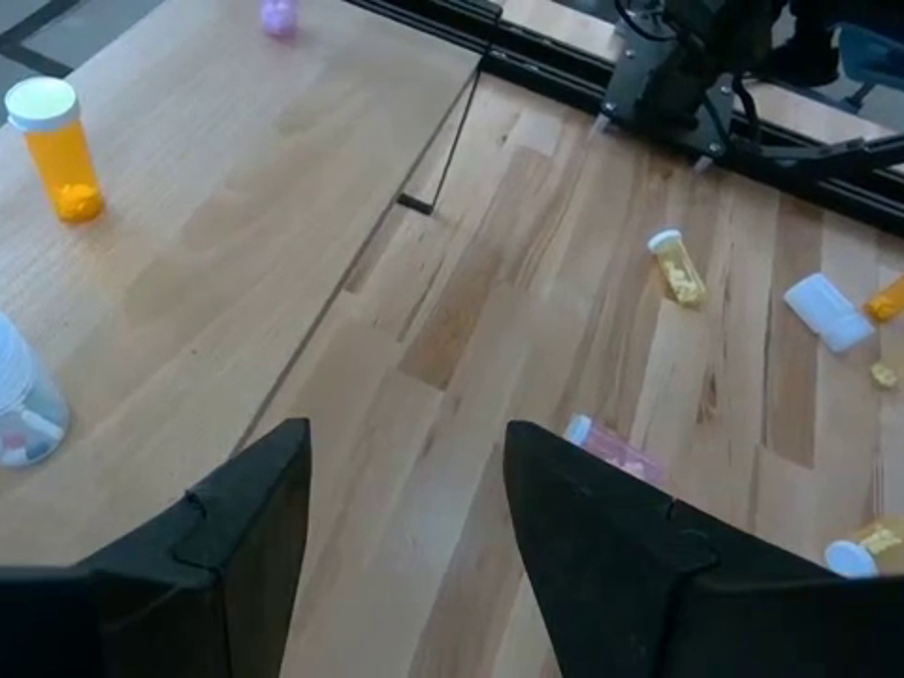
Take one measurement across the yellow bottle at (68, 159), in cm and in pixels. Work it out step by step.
True size ≈ 6.2 cm
Edges: (29, 80), (95, 213)
Size in the image = √((95 - 29)² + (213 - 80)²) = 148 px
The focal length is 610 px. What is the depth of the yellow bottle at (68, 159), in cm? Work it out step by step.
Distance from the camera = focal length · true size / size in the image = 610 · 6.2 / 148 = 25.6 cm
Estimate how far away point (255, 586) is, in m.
0.069
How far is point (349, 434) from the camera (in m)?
0.410
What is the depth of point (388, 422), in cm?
41.8
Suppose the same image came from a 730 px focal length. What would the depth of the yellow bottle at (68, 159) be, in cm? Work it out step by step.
Distance from the camera = focal length · true size / size in the image = 730 · 6.2 / 148 = 30.6 cm
